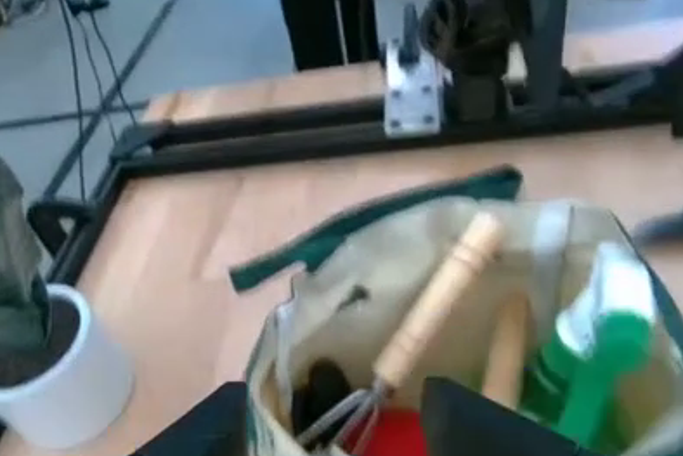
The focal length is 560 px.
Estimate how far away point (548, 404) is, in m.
0.238
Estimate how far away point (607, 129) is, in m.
0.487
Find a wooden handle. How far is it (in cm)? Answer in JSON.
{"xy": [472, 252], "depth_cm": 26.3}
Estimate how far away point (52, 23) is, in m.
3.524
